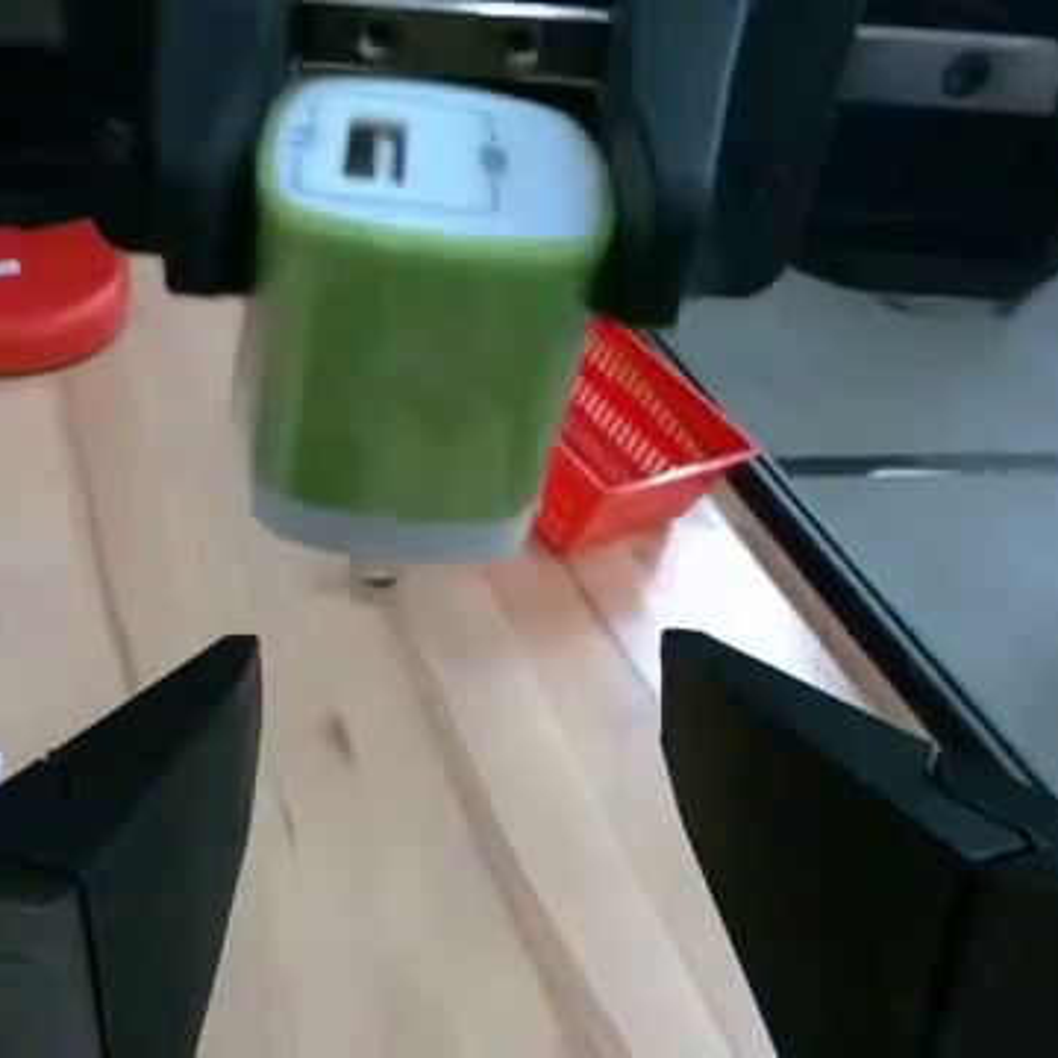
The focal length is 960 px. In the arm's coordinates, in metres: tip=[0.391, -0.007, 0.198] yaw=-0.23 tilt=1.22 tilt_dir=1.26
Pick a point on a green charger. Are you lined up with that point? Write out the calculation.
Green charger: pixel (433, 180)
Where the gripper would land if it went straight down: (483, 683)
Error right in the image: about -0.020 m
Error up in the image: about 0.001 m
Image right, in the arm's axes = (cos(yaw), sin(yaw)) = (cos(-0.23), sin(-0.23)) = (0.974, -0.228)
Image up, in the arm's axes = (-sin(yaw), cos(yaw)) = (0.228, 0.974)
Move = error right * image right + error up * image up = -0.020 * (0.974, -0.228) + 0.001 * (0.228, 0.974) = (-0.019, 0.006) m
Target = tip + move = (0.391, -0.007) + (-0.019, 0.006) = (0.372, -0.001) m
Length of the move = sqrt((-0.019)^2 + 0.006^2) = 0.01992 m
Lined up (within 0.02 m)? 0.01992 < 0.02, so yes
